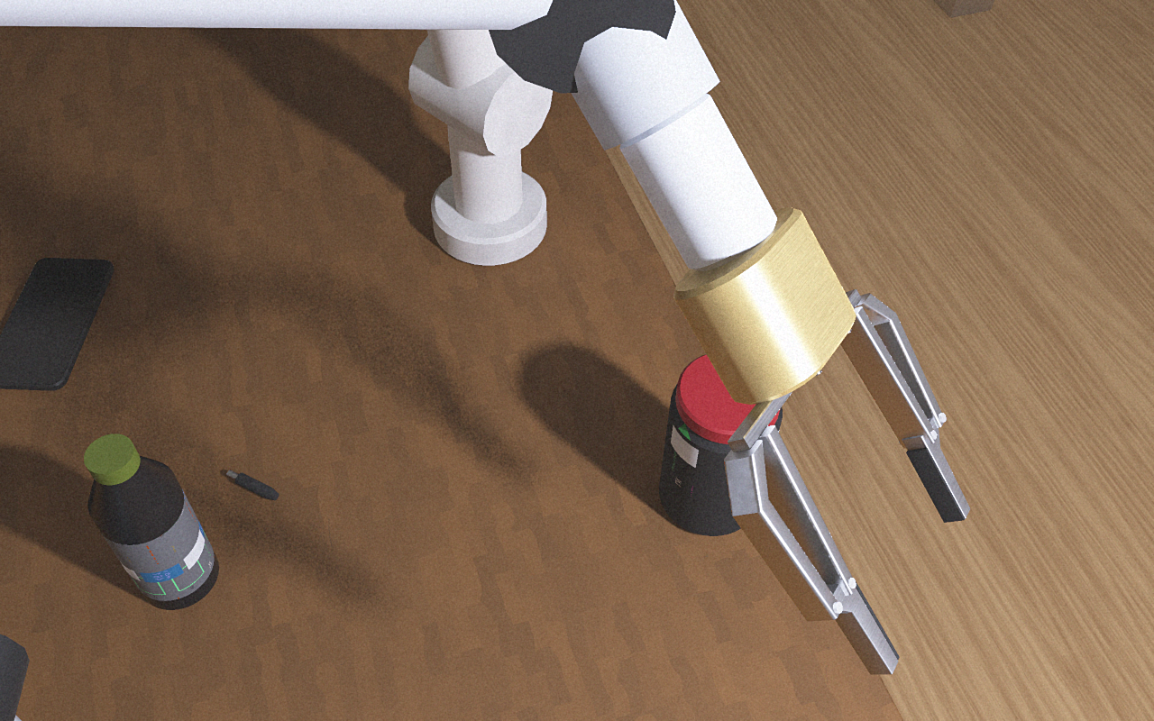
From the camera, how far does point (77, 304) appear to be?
0.948m

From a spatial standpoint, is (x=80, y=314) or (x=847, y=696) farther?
(x=80, y=314)

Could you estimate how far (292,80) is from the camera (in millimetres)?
1164

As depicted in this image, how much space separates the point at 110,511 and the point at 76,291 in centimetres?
34.9

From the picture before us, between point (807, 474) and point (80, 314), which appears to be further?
point (807, 474)

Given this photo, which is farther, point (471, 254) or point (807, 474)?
point (807, 474)

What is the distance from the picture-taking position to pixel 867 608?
1.498 feet

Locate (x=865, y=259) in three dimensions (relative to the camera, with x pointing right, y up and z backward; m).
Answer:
(0.509, 0.179, -1.898)

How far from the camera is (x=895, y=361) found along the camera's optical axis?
527 mm

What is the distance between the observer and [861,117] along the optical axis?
2.144m

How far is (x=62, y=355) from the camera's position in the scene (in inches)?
35.89

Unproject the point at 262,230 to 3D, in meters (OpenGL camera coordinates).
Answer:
(-0.298, 0.123, -1.020)

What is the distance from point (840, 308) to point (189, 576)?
515 mm

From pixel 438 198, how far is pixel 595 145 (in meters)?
0.193

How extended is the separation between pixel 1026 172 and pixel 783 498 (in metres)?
1.828

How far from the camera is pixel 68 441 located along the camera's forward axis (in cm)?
86.7

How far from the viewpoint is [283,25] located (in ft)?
1.117

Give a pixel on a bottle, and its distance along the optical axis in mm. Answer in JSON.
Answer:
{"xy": [149, 524], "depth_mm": 693}
